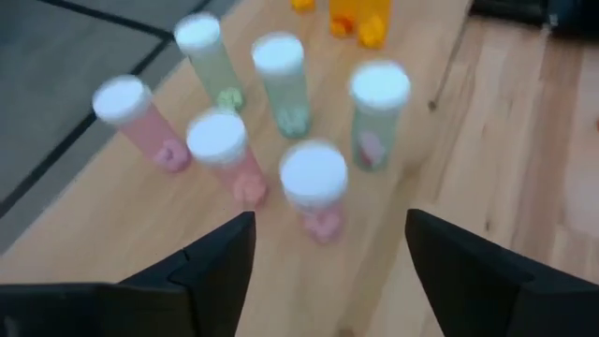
- If the white round cap at (313, 168) stays put and the pink medicine bottle at (217, 135) is nudged so they touch, which way is the pink medicine bottle at (217, 135) nudged, left or right, as the camera sees it?
= right
- If the white round cap at (313, 168) shifted slightly left in the frame, would the horizontal distance between the white round cap at (313, 168) and the pink medicine bottle at (217, 135) shrink?
= yes
